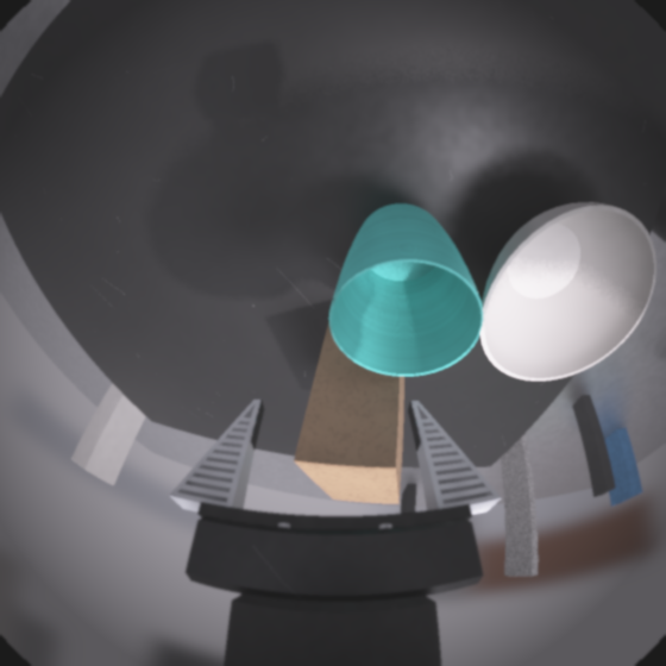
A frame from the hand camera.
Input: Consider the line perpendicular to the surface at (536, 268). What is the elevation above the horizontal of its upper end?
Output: roughly 90°
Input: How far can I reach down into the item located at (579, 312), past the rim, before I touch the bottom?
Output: roughly 68 mm
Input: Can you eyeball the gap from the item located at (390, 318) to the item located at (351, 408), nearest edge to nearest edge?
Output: roughly 9 mm
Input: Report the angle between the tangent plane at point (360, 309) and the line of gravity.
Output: roughly 4°
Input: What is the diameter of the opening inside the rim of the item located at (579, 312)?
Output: roughly 162 mm
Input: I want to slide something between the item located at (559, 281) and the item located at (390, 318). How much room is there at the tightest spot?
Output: roughly 11 mm
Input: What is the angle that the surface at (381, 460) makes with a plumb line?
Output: roughly 0°
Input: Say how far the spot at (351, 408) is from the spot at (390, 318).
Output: roughly 79 mm
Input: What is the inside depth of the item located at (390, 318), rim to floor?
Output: roughly 100 mm
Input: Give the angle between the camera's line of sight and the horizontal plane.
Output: roughly 44°
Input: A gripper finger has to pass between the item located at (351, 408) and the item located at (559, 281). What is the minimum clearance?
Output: roughly 63 mm
